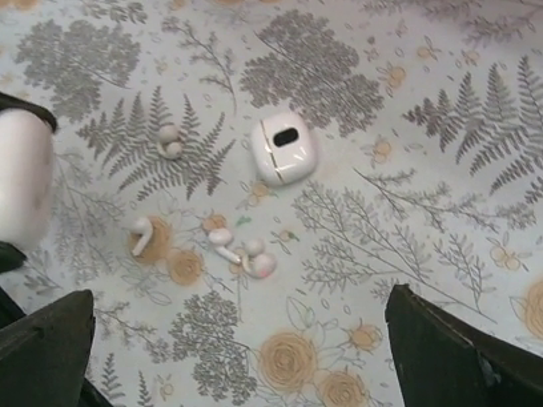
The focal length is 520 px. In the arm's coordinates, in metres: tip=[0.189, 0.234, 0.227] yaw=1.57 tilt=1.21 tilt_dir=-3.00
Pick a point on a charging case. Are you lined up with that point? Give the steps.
Charging case: at (281, 138)
Going straight down, the gripper lands at: (358, 360)
Error right in the image ≈ -0.040 m
Error up in the image ≈ 0.154 m
Image right, in the arm's axes = (cos(yaw), sin(yaw)) = (cos(1.57), sin(1.57)) = (0.001, 1.000)
Image up, in the arm's axes = (-sin(yaw), cos(yaw)) = (-1.000, 0.001)
Move = error right · image right + error up · image up = -0.040 · (0.001, 1.000) + 0.154 · (-1.000, 0.001) = (-0.154, -0.040) m
Target = tip + move = (0.189, 0.234) + (-0.154, -0.040) = (0.035, 0.194) m
Length of the move = √((-0.154)² + (-0.040)²) = 0.159 m
Lined up (within 0.02 m)? 0.159 ≥ 0.02, so no
